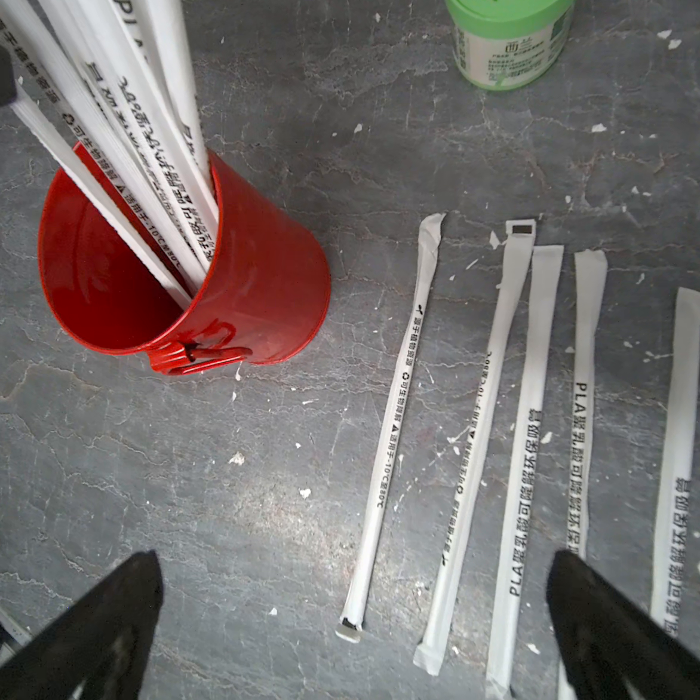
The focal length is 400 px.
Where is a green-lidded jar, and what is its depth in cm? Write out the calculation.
Location: (510, 34)
Endpoints: (454, 36), (566, 36)
Apparent span = 566 - 454 = 112 px
True span ≈ 5.7 cm
Depth = focal length · true span / apparent span = 400 · 5.7 / 112 = 20.4 cm
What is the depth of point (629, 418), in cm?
20.3
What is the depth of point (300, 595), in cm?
24.7
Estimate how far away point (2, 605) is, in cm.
31.9
